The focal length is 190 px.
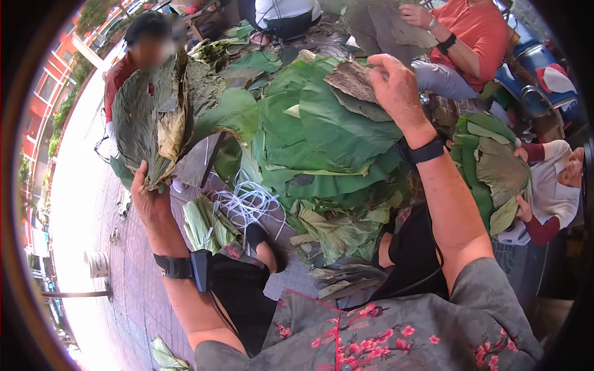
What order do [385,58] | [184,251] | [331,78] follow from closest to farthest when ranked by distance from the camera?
[385,58] < [184,251] < [331,78]

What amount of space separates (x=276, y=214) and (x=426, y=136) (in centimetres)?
69.3

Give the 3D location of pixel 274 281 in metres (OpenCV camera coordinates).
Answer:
(-0.147, 0.425, 0.773)

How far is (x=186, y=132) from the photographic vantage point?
0.24 metres

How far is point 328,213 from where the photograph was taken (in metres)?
0.74

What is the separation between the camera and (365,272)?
718 mm

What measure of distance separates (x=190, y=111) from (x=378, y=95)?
11.63 inches

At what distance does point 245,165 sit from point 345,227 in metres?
0.52

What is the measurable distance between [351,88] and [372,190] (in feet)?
1.17

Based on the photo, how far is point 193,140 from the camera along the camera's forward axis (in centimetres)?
26.1

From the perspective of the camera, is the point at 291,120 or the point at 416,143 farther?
the point at 291,120

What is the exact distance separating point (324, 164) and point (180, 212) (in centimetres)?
88.3

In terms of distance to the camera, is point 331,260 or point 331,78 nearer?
point 331,78

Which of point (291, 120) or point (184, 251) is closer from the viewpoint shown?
point (184, 251)

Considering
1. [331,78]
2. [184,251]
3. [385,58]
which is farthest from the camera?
[331,78]

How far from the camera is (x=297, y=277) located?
2.531ft

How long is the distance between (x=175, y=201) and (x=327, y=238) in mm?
853

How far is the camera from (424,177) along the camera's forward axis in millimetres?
262

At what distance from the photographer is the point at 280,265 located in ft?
2.58

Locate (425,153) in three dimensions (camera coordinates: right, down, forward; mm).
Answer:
(171, -48, 233)

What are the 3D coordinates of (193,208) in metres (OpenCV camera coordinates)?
(-0.509, 0.096, 0.740)

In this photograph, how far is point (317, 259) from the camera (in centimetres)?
75.2

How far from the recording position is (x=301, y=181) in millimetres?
484
